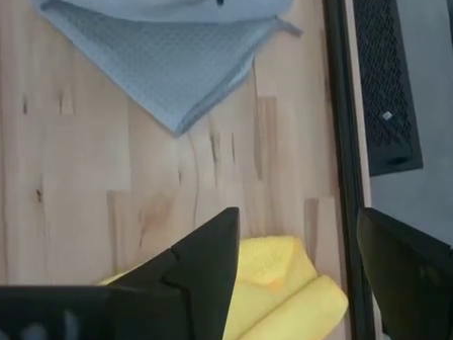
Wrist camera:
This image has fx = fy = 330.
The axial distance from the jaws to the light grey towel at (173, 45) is 25.3 cm.
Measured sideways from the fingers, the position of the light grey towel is 10.7 cm left.
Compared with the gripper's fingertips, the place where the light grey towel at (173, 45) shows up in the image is higher.
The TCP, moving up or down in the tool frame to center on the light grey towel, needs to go 5.1 cm up.
